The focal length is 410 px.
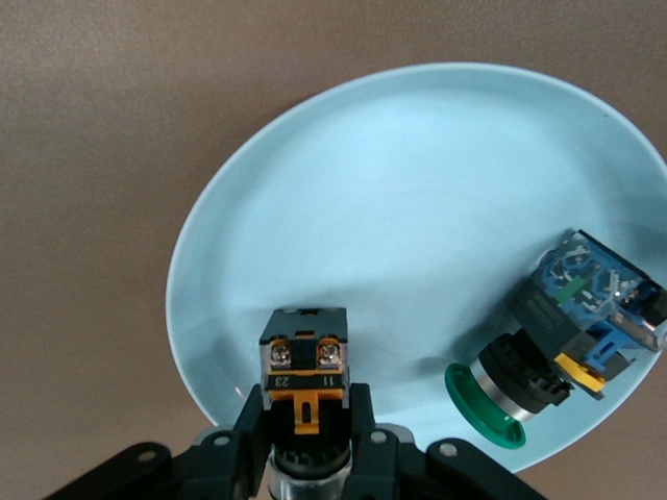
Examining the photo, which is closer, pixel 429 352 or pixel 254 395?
pixel 254 395

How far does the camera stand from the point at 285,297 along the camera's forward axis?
0.505 feet

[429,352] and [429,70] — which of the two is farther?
[429,352]

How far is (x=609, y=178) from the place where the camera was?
0.133 metres

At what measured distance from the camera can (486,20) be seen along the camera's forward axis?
11.7cm

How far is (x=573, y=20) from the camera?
0.387ft

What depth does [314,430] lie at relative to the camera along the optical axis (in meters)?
0.126

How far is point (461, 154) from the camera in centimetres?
13.2

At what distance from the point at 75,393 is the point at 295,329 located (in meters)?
0.116

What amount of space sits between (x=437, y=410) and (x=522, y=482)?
91mm

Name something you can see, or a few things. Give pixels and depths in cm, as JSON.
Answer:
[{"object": "orange switch", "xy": [304, 369], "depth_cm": 12.6}, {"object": "green cap", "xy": [484, 413], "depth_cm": 14.8}]

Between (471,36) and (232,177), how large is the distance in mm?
82

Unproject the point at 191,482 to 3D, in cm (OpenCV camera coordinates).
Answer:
(-3.3, 5.2, 9.2)

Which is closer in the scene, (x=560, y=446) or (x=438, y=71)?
(x=438, y=71)

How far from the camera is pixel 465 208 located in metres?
0.141

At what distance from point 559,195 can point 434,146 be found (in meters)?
0.049

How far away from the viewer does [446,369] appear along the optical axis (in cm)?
16.2

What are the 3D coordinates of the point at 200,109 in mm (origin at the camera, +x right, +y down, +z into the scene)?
(-43, -45, 125)
